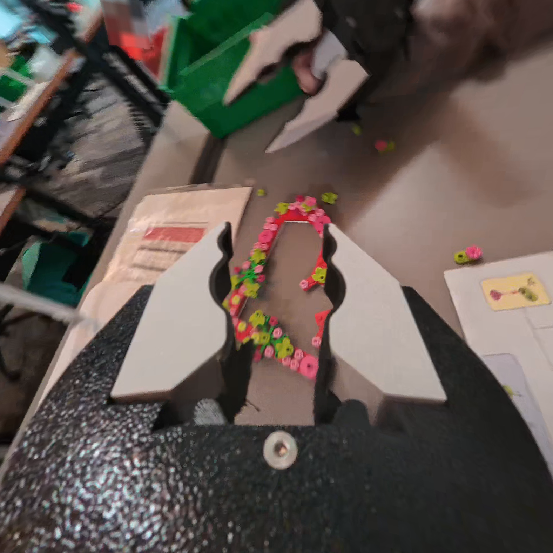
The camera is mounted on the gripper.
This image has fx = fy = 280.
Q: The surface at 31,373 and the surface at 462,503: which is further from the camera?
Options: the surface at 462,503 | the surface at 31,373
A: the surface at 31,373
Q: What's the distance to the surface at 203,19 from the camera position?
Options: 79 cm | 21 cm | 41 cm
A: 41 cm
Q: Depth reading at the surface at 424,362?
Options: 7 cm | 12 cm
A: 7 cm
